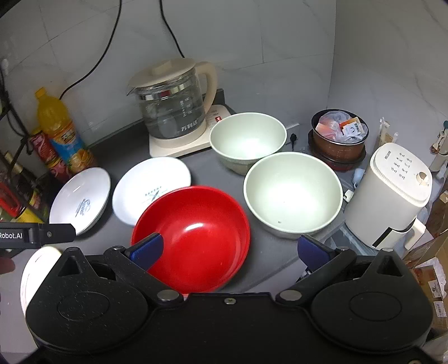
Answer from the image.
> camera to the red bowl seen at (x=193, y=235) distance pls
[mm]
315 mm
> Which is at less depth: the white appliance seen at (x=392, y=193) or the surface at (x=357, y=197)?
the white appliance seen at (x=392, y=193)
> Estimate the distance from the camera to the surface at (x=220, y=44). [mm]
489 mm
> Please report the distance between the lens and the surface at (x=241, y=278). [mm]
284 mm
